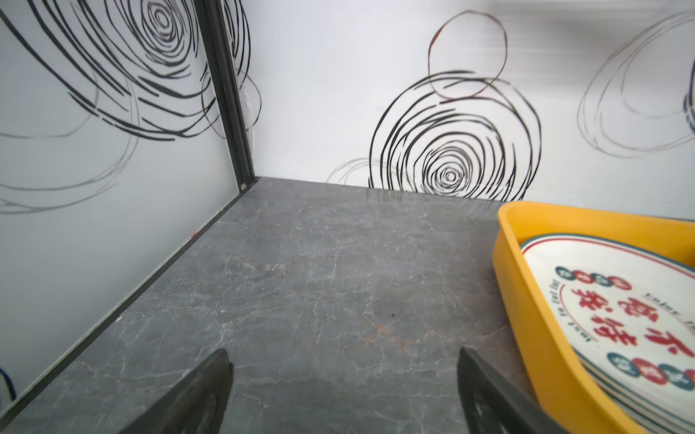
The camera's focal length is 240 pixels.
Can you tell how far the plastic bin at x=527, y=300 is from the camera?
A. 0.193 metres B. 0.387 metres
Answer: A. 0.193 metres
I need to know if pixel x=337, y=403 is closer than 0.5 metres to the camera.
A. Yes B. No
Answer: A. Yes
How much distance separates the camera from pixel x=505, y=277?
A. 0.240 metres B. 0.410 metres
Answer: A. 0.240 metres
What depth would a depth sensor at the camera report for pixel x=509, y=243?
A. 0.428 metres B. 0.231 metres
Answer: B. 0.231 metres
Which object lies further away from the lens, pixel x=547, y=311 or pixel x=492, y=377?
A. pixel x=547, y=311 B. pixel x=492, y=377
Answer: A. pixel x=547, y=311
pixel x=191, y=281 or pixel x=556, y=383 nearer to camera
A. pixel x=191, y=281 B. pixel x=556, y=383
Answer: B. pixel x=556, y=383
